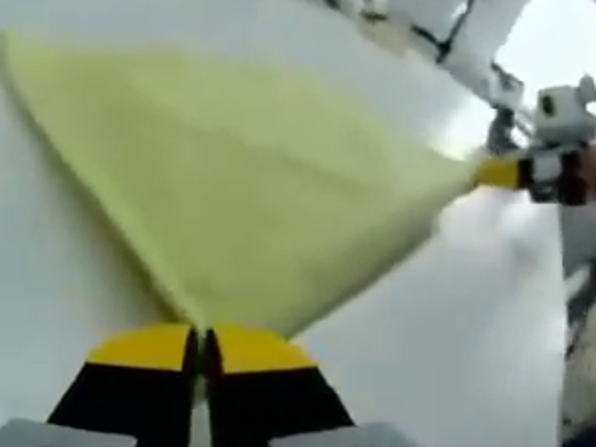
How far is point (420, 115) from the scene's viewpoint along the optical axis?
2.222 ft

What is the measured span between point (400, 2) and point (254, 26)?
16.806ft

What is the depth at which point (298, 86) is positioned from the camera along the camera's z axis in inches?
15.89

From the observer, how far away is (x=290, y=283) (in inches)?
7.52

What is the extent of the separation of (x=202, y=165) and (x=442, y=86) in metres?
1.22

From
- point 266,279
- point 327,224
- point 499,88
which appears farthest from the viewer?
point 499,88

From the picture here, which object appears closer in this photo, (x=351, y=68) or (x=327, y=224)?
(x=327, y=224)

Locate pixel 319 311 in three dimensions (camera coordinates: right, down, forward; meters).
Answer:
(0.011, 0.042, 0.197)

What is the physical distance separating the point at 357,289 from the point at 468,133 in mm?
716

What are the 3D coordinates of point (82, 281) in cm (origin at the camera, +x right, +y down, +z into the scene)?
(-7.7, 2.4, 14.0)

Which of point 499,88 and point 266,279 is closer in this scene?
point 266,279

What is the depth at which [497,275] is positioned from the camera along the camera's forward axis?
0.36 m

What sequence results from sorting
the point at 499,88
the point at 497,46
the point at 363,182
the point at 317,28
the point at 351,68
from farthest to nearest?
1. the point at 497,46
2. the point at 499,88
3. the point at 317,28
4. the point at 351,68
5. the point at 363,182

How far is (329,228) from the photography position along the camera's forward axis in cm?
24.6

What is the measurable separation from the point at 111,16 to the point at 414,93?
0.65 metres

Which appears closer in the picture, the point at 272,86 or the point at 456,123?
the point at 272,86

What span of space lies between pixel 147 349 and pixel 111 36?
0.29 meters

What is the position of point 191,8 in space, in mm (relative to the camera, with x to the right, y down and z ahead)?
(-128, -270, 468)

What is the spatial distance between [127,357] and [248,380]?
0.096 feet

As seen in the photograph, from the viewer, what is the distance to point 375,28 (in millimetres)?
1375

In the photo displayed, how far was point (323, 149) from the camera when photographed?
319 mm

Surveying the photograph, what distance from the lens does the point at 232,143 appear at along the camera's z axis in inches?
9.95

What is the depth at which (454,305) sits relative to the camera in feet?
0.92
